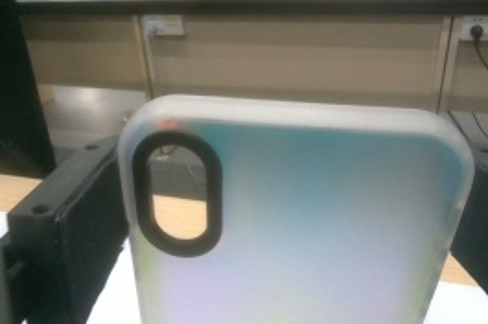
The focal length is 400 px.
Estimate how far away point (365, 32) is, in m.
1.44
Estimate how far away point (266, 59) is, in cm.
160.0
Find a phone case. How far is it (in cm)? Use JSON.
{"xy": [297, 227], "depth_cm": 7.6}
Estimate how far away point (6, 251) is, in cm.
6.4
